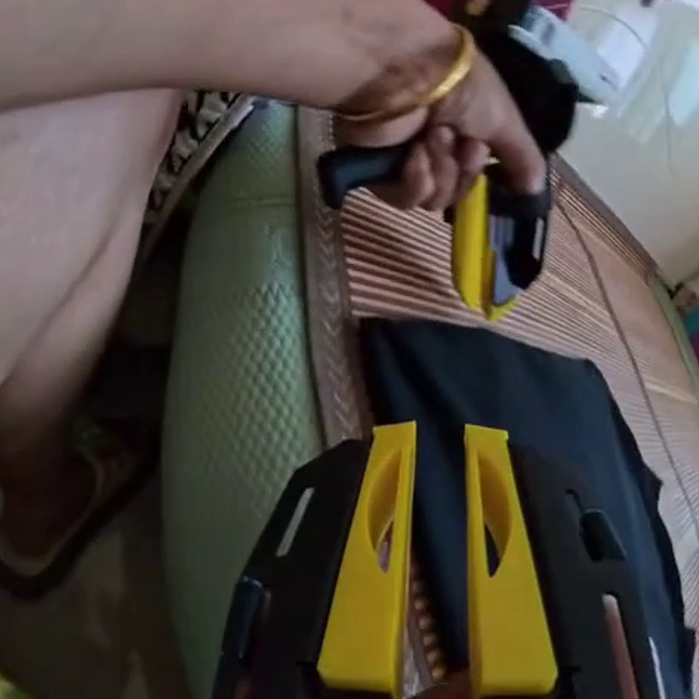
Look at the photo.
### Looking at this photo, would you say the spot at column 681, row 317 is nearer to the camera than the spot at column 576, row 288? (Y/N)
N.

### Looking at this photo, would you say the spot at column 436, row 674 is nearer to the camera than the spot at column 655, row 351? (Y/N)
Y.

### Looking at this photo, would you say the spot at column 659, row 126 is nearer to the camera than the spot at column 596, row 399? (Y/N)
N.

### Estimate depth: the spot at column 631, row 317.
1.33 meters.

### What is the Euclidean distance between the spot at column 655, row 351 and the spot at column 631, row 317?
0.21 meters.

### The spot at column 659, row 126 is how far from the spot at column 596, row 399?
1.40 meters.

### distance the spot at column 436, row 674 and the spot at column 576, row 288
1.04 meters.

